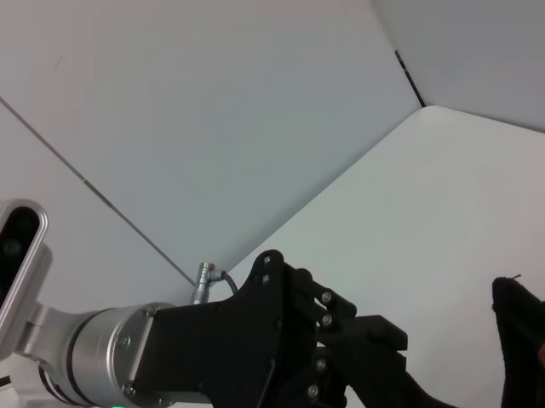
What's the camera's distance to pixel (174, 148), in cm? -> Around 63.1 cm
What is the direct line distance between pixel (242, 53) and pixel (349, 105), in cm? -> Around 16.7 cm
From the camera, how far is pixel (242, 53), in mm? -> Around 624 mm
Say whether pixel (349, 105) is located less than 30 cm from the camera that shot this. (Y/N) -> N
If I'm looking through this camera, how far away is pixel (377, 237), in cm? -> Around 56.1 cm
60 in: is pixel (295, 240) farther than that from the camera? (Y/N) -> N
